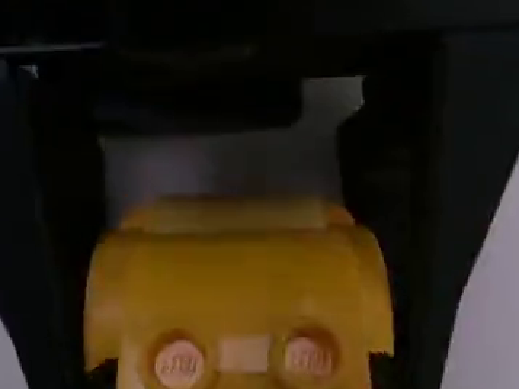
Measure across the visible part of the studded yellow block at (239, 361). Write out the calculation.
Actual span ≈ 4.1 cm
Edges: (87, 361), (367, 361)
Span in pixels = 367 - 87 = 280 px
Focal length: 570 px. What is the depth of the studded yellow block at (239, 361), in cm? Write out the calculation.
Distance = focal length * actual span / span in pixels = 570 * 4.1 / 280 = 8.3 cm
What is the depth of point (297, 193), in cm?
14.5
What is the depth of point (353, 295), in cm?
7.9
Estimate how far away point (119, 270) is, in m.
0.086
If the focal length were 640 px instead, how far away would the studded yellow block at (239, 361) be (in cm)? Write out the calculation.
Distance = focal length * actual span / span in pixels = 640 * 4.1 / 280 = 9.4 cm
